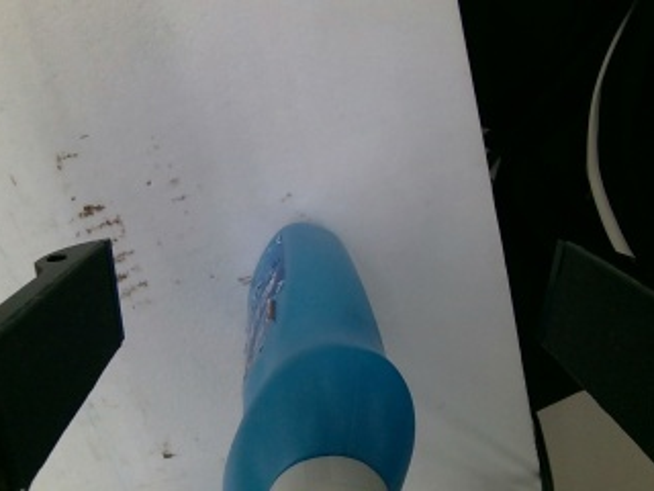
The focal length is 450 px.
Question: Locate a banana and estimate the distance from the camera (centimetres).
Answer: This photo doesn't show any banana.

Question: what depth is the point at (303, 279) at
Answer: 18.7 centimetres

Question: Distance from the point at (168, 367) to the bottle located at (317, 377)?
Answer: 20.3 centimetres

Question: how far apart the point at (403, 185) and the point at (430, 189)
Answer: 1.7 centimetres

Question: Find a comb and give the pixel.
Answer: I'd need a view that shows the comb, and this one doesn't.

